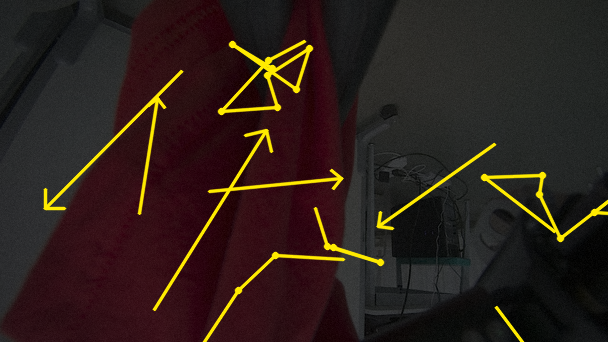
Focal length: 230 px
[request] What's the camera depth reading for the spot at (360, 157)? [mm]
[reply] Around 995 mm.
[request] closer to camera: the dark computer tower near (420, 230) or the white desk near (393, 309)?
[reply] The white desk.
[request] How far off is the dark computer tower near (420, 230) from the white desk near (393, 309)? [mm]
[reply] Around 1096 mm.
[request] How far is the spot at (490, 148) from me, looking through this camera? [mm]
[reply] Around 1160 mm.
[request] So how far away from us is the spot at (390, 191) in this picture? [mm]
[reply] Around 1943 mm.
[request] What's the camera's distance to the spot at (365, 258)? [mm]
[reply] Around 871 mm.
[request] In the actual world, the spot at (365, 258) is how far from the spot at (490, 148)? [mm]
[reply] Around 890 mm.
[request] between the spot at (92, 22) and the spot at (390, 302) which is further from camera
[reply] The spot at (390, 302).
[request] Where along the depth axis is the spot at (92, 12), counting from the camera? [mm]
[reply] Around 560 mm.
